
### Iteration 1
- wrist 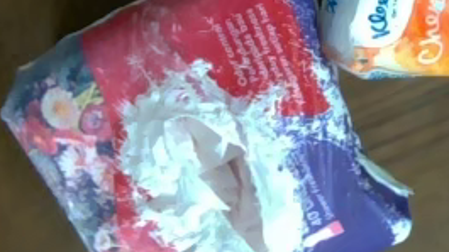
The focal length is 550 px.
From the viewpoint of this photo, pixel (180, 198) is 205 mm away.

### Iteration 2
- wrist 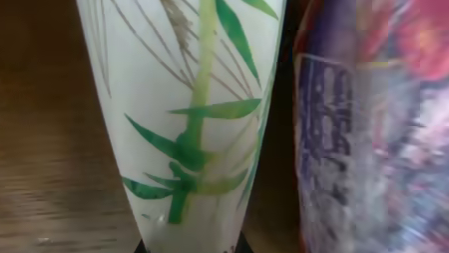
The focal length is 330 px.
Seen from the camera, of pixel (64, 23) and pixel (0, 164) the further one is pixel (0, 164).

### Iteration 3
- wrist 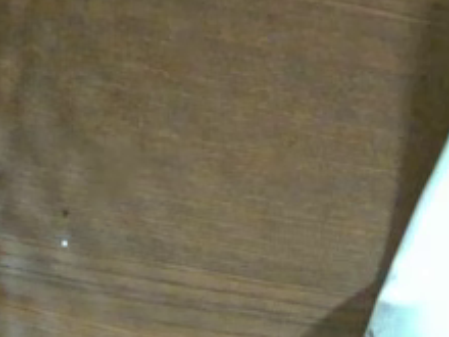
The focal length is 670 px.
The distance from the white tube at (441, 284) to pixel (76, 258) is 178 mm.

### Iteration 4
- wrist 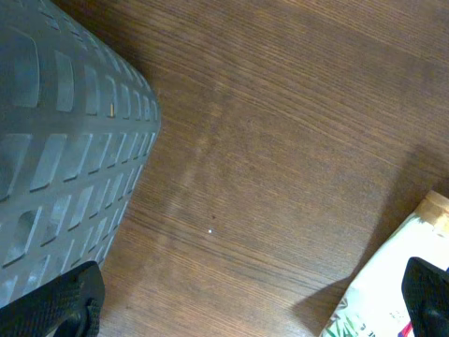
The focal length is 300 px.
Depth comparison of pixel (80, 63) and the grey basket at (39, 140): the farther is pixel (80, 63).
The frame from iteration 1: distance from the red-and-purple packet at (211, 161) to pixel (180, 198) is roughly 19 mm
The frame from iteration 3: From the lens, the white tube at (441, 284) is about 280 mm away.
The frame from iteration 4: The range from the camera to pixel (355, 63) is 284 mm.
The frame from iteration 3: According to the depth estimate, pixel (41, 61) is 330 mm from the camera.
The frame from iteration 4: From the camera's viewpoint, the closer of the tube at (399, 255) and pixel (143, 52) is the tube at (399, 255).
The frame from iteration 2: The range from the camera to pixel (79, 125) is 127 mm.
